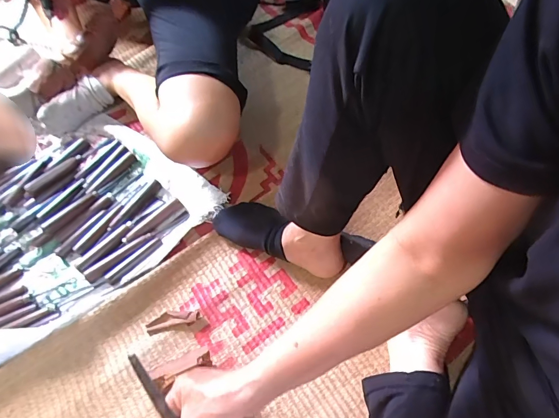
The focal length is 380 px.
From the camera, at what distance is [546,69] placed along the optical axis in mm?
181

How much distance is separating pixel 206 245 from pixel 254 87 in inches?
14.37

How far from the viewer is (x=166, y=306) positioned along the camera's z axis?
0.584m

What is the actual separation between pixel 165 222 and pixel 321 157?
38.4 centimetres

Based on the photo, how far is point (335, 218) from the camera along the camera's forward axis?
1.496 feet

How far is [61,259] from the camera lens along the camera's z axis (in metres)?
0.615

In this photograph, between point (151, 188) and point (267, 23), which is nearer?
point (151, 188)

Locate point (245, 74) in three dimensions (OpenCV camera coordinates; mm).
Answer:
(-72, -287, 804)

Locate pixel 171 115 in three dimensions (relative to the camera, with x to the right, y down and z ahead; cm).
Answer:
(-15.4, -13.4, 53.7)

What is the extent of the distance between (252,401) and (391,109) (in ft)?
0.955

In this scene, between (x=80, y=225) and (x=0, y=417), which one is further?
(x=80, y=225)

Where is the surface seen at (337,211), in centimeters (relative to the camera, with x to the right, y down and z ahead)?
(6.7, 0.3, 43.9)

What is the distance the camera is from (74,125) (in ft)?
2.395

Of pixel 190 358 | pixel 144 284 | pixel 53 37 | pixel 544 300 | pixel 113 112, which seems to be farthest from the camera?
pixel 53 37

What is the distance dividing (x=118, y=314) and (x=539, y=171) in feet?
1.815

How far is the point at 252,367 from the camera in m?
0.372

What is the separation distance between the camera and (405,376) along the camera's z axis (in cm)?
45.9

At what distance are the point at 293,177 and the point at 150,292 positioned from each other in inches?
12.23

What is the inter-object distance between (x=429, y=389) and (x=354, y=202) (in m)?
0.238

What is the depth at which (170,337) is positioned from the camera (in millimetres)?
554

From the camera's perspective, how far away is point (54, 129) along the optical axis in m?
0.728

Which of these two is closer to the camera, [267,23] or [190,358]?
[190,358]

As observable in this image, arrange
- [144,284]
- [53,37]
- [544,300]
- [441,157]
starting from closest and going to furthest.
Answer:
[544,300], [441,157], [144,284], [53,37]
